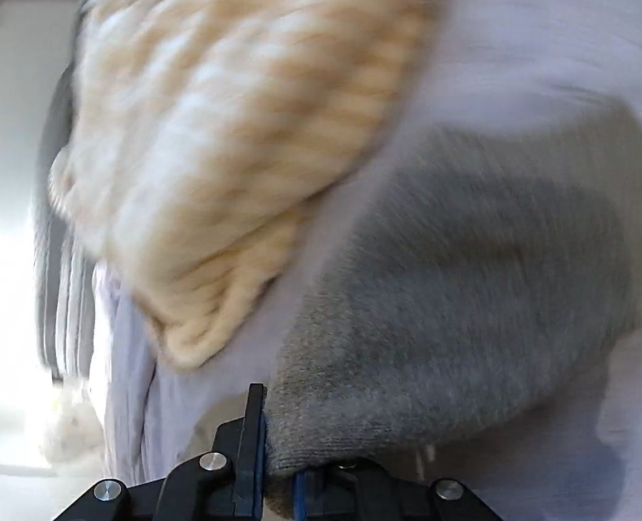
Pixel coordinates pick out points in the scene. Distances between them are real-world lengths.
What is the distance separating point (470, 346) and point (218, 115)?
6.15 inches

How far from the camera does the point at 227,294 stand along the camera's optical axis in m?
0.243

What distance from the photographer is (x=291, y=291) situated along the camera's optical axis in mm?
223

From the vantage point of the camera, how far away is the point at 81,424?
5.336 ft

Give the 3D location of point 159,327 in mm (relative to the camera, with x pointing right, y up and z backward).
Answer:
(-166, -66, -320)

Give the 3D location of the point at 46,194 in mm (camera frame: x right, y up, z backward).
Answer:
(-1200, 347, -1152)

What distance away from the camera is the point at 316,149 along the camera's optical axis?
0.182 meters

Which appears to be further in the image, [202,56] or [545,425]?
[202,56]

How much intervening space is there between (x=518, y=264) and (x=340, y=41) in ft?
0.402

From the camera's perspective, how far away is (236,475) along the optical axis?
6.6cm

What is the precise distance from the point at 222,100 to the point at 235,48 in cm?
3.0

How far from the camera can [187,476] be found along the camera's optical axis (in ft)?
0.201

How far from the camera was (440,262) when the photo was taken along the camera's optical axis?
0.120 m

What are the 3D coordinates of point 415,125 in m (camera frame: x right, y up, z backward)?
(0.048, 0.068, -0.158)

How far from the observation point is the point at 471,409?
9.5cm

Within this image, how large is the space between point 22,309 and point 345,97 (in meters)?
2.037

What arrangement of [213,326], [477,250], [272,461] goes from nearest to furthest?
[272,461]
[477,250]
[213,326]

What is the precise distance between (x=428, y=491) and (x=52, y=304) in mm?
1859

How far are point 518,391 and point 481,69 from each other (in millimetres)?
131

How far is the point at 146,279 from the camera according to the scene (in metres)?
0.241

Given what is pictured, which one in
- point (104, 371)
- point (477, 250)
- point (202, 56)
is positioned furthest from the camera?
point (104, 371)

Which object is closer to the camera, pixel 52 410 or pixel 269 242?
pixel 269 242

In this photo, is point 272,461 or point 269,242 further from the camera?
point 269,242
